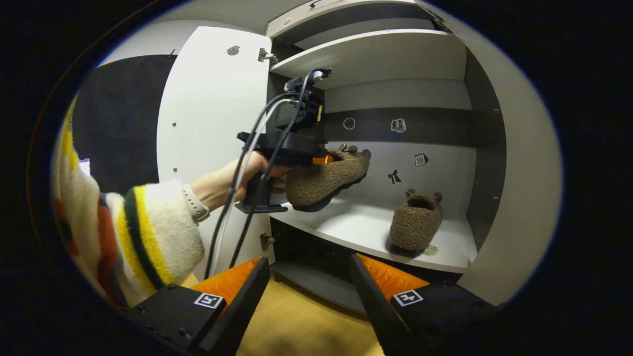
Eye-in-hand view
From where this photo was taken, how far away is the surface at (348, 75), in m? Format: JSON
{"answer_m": 0.439}
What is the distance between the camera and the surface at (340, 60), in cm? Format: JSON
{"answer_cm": 34.8}
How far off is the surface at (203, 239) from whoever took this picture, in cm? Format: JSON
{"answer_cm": 29.9}
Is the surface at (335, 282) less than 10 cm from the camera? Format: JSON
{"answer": false}
